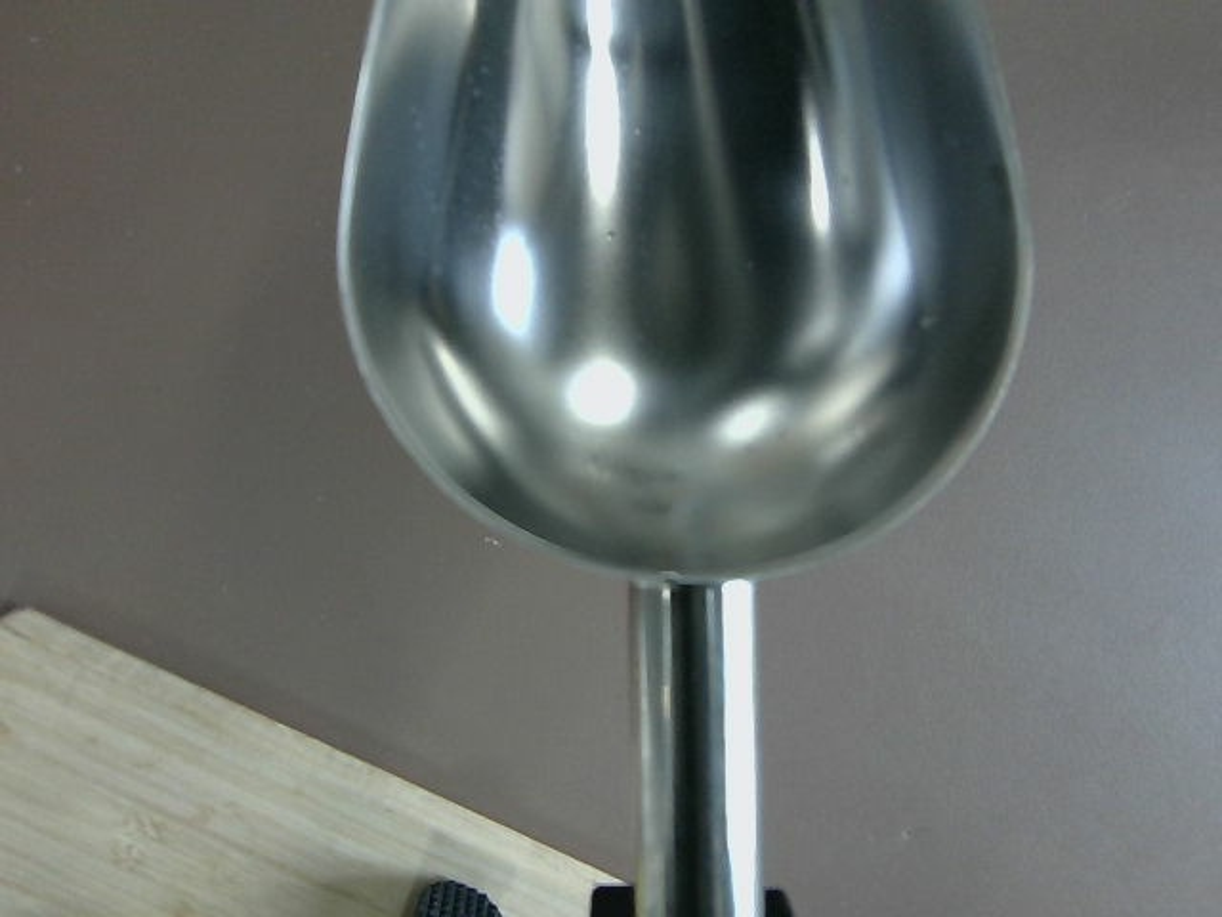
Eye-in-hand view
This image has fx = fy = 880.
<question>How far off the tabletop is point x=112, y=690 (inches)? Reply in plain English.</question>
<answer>Its height is 0.6 inches.</answer>
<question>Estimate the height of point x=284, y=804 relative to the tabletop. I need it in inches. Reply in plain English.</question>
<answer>Its height is 0.6 inches.</answer>
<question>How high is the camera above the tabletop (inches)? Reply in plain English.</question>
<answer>It's 11.8 inches up.</answer>
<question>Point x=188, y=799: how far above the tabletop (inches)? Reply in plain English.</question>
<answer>It's 0.6 inches up.</answer>
